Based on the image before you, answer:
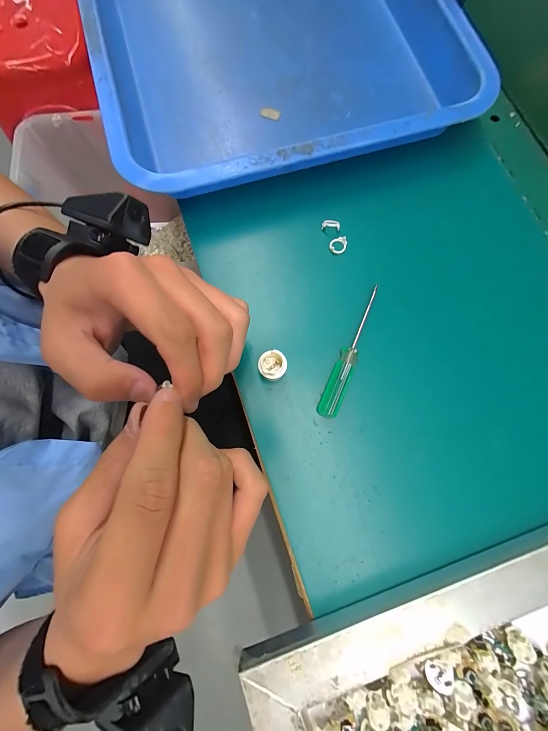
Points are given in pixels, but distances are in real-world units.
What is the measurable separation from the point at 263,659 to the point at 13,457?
234 mm

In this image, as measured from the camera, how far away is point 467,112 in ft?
0.775

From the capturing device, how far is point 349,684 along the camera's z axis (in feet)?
0.552

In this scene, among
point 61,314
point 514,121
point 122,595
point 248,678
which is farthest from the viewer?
point 514,121

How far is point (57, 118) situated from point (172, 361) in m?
1.013

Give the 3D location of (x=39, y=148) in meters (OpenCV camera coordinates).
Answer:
(-0.639, -0.591, 0.765)

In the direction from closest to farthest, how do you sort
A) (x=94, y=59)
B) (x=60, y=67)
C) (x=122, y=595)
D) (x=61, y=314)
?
(x=122, y=595) → (x=61, y=314) → (x=94, y=59) → (x=60, y=67)

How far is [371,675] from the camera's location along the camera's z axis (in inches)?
6.64

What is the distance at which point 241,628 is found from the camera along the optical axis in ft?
2.491

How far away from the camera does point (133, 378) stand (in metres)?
0.141

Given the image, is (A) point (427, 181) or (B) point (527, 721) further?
(A) point (427, 181)

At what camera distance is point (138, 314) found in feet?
0.430

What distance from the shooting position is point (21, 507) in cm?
23.6

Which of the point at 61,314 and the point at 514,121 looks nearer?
the point at 61,314

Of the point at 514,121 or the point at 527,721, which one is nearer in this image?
the point at 527,721

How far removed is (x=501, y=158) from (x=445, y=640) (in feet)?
1.308

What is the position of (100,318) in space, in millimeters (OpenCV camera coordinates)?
(-90, -25, 146)

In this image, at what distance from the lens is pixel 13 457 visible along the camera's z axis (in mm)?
224

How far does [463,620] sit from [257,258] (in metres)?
0.332

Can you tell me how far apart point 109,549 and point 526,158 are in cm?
44.1

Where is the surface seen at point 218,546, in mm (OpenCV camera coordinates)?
(-25, 81, 127)

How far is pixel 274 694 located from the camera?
0.545 feet

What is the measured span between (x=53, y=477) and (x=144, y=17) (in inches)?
24.91
